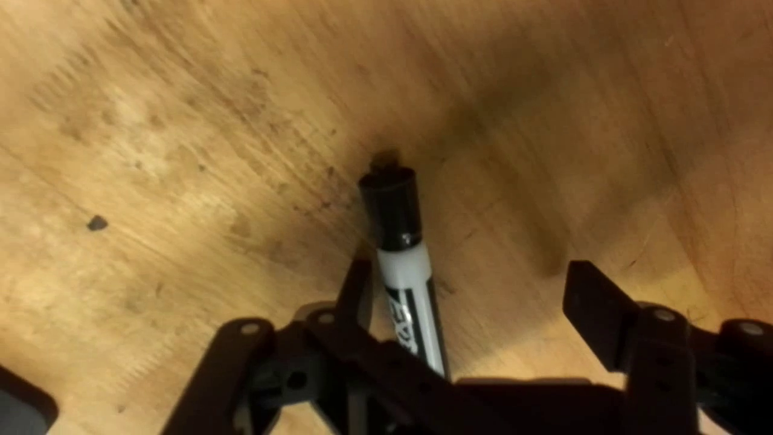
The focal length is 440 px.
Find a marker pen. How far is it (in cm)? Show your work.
Location: (388, 183)
Edge pixels: (382, 278), (430, 269)
Size in pixels = sqrt((430 - 382)**2 + (278 - 269)**2) = 49 px
True size ~ 1.6 cm
Depth = focal length * true size / size in pixels = 440 * 1.6 / 49 = 14.4 cm
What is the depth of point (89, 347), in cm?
15.9
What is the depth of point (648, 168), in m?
0.156
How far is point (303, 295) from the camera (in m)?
0.161
